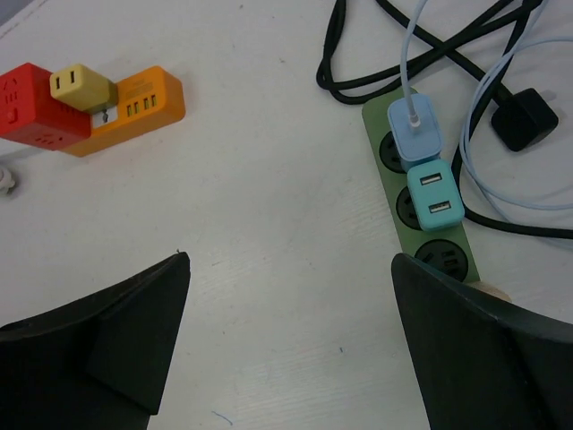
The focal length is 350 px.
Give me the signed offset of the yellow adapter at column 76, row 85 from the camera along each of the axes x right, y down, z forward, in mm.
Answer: [-201, -125, 322]
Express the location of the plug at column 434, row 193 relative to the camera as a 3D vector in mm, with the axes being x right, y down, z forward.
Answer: [85, -17, 213]
